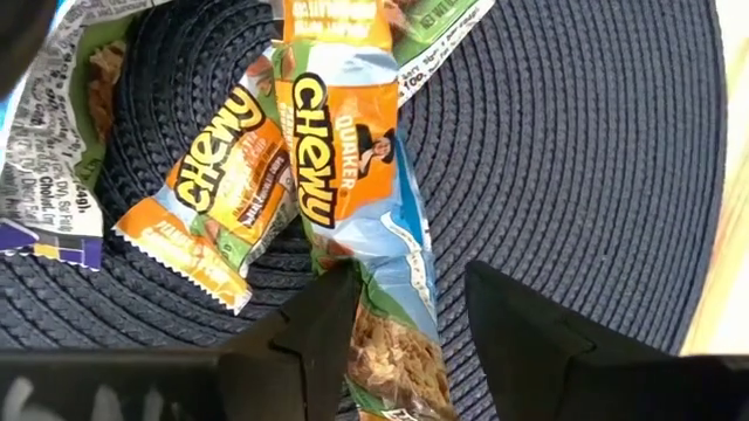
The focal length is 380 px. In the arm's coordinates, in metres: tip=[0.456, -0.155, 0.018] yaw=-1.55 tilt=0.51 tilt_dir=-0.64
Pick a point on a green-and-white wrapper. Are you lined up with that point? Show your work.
Green-and-white wrapper: at (53, 130)
Spot straight below the gripper: (412, 280)
Error right in the picture ≈ -0.091 m
Error up in the picture ≈ 0.040 m
Picture right, in the arm's axes = (cos(yaw), sin(yaw)) = (cos(-1.55), sin(-1.55)) = (0.021, -1.000)
Picture up, in the arm's axes = (-sin(yaw), cos(yaw)) = (1.000, 0.021)
Move = error right × picture right + error up × picture up = -0.091 × (0.021, -1.000) + 0.040 × (1.000, 0.021) = (0.038, 0.092) m
Target = tip + move = (0.456, -0.155) + (0.038, 0.092) = (0.494, -0.063) m
Length of the move = √(0.038² + 0.092²) = 0.100 m
Lined up (within 0.02 m)? 0.100 ≥ 0.02, so no
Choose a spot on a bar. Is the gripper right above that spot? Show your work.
Bar: at (352, 211)
Spot straight below the gripper: (412, 280)
Error right in the picture ≈ -0.022 m
Error up in the picture ≈ 0.019 m
Picture right, in the arm's axes = (cos(yaw), sin(yaw)) = (cos(-1.55), sin(-1.55)) = (0.021, -1.000)
Picture up, in the arm's axes = (-sin(yaw), cos(yaw)) = (1.000, 0.021)
Move = error right × picture right + error up × picture up = -0.022 × (0.021, -1.000) + 0.019 × (1.000, 0.021) = (0.019, 0.022) m
Target = tip + move = (0.456, -0.155) + (0.019, 0.022) = (0.475, -0.133) m
Length of the move = √(0.019² + 0.022²) = 0.029 m
Lined up (within 0.02 m)? 0.029 ≥ 0.02, so no
